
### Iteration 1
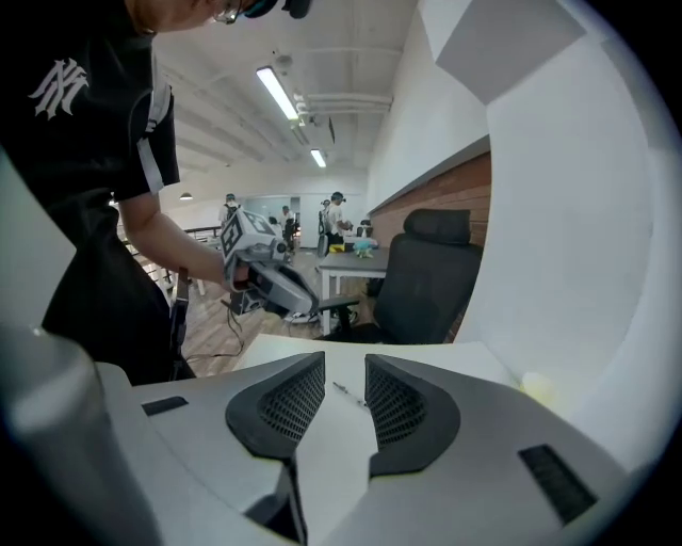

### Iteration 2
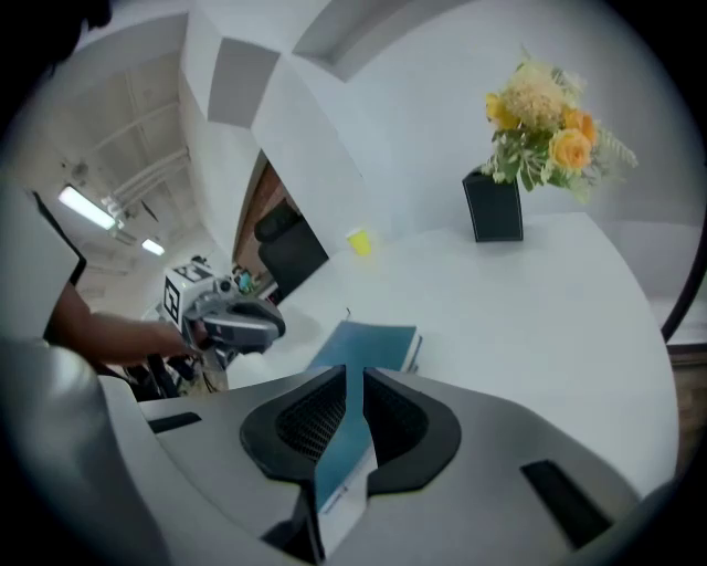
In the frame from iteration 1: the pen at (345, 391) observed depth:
24.5 cm
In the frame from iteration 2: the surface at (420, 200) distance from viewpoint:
55.0 cm
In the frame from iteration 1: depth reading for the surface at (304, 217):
470.0 cm
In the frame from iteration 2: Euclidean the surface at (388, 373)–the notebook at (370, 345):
11.1 cm
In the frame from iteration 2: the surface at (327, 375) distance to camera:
9.5 cm
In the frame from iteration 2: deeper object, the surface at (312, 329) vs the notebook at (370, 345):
The surface at (312, 329)
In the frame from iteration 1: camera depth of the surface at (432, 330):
63.4 cm
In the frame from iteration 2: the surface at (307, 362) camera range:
25.5 cm
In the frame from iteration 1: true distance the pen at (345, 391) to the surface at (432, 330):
55.1 cm
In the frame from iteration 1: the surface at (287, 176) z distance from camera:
440.1 cm
